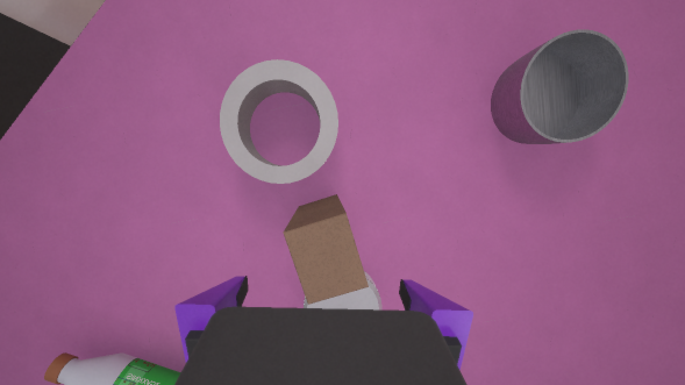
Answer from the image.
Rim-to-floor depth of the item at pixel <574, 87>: 4.5 centimetres
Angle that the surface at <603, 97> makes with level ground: 89°
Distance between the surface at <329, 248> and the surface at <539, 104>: 27.7 centimetres
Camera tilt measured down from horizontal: 84°
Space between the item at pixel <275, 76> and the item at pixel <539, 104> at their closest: 16.1 centimetres
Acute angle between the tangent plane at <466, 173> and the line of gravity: 90°
